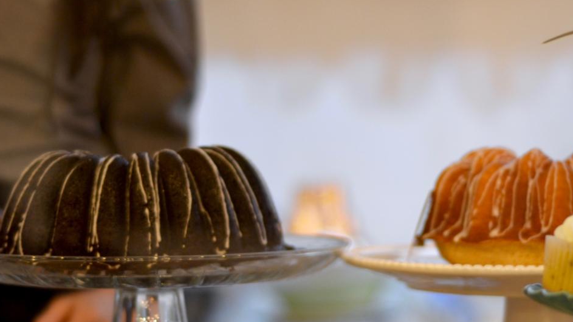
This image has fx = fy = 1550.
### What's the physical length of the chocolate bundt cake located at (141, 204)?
0.21 m

